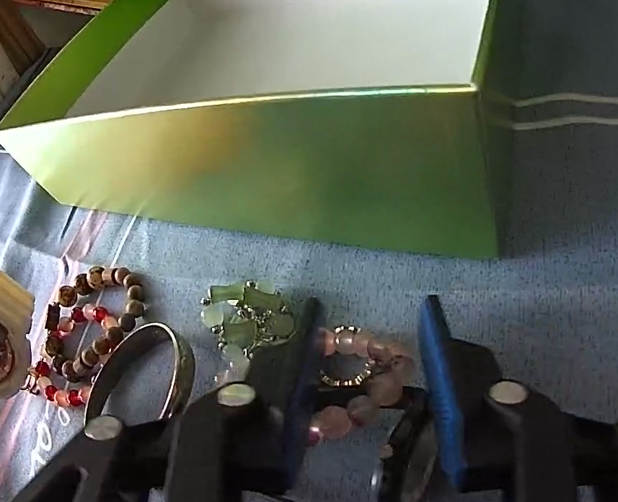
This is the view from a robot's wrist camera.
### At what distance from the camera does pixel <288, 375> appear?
9.1 centimetres

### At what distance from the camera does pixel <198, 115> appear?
12.3 centimetres

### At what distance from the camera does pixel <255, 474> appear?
7.0 centimetres

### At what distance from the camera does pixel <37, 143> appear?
19.5 centimetres

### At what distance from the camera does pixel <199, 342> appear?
17.0 centimetres

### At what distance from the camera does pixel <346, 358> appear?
13.6 centimetres

